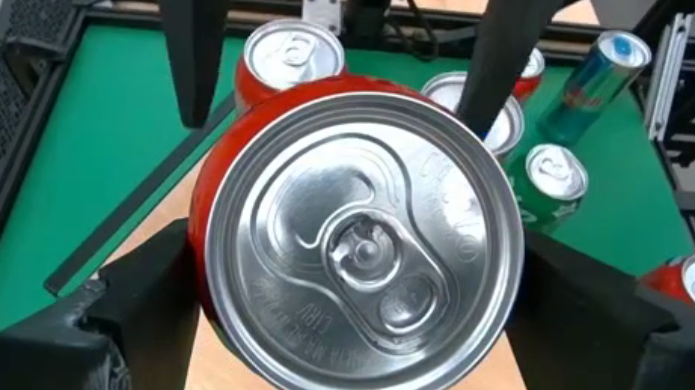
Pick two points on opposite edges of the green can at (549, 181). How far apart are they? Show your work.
Physical size ~ 6.8 cm
Endpoints: (537, 145), (562, 220)
Size in pixels = sqrt((562 - 537)**2 + (220 - 145)**2) = 79 px
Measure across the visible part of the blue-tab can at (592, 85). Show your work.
Physical size ~ 5.1 cm
Endpoints: (574, 69), (608, 101)
Size in pixels = sqrt((608 - 574)**2 + (101 - 69)**2) = 47 px
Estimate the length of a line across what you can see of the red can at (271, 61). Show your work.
Physical size ~ 5.8 cm
Endpoints: (236, 75), (336, 36)
Size in pixels = sqrt((336 - 236)**2 + (75 - 36)**2) = 107 px
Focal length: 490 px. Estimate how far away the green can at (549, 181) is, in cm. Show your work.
Depth = focal length * physical size / size in pixels = 490 * 6.8 / 79 = 42.2 cm
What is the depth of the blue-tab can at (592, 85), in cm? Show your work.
Depth = focal length * physical size / size in pixels = 490 * 5.1 / 47 = 53.2 cm
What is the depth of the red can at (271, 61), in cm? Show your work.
Depth = focal length * physical size / size in pixels = 490 * 5.8 / 107 = 26.6 cm
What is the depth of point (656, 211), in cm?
54.5
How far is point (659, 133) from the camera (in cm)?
60.7
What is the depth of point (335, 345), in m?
0.078
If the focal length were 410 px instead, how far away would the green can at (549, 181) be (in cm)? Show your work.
Depth = focal length * physical size / size in pixels = 410 * 6.8 / 79 = 35.3 cm
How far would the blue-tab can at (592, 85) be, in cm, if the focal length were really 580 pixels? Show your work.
Depth = focal length * physical size / size in pixels = 580 * 5.1 / 47 = 62.9 cm
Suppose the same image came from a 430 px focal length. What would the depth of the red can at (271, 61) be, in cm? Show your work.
Depth = focal length * physical size / size in pixels = 430 * 5.8 / 107 = 23.3 cm
